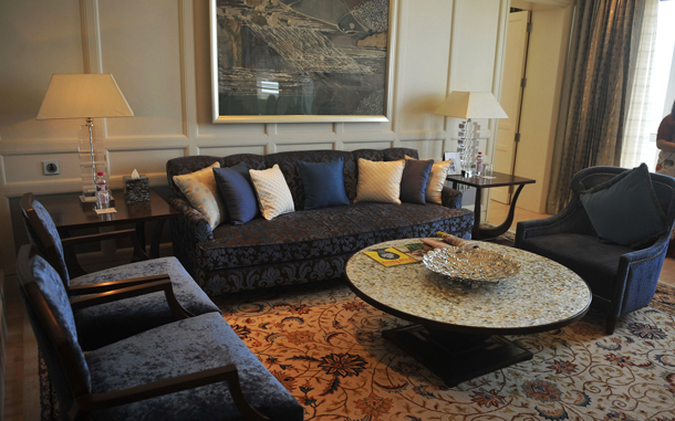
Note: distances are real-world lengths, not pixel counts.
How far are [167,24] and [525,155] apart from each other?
14.3 ft

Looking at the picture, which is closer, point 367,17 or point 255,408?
point 255,408

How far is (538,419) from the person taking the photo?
6.84 feet

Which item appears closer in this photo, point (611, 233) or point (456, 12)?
point (611, 233)

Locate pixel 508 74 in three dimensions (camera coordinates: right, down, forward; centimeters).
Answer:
(214, -170, 605)

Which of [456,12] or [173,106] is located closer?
[173,106]

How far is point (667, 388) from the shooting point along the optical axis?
2.34m

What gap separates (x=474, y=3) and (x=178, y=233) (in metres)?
3.47

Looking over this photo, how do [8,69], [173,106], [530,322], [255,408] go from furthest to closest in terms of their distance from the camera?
[173,106] → [8,69] → [530,322] → [255,408]

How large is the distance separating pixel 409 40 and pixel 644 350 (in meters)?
3.06

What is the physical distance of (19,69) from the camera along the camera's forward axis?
9.96ft

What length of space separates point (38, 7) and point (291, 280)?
234cm

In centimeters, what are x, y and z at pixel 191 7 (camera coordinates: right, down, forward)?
(-104, -146, 346)

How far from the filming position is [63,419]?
1.49m

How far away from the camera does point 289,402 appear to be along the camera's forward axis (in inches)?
59.6

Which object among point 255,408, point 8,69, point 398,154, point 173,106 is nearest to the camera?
point 255,408

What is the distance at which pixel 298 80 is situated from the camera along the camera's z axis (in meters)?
3.93

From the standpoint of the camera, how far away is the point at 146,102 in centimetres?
345

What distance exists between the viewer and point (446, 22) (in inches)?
178

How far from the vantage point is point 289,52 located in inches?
151

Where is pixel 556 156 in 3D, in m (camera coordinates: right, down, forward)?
(2.55, -0.63, 5.63)

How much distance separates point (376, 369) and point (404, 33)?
3.07 meters

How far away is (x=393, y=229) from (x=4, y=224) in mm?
2598
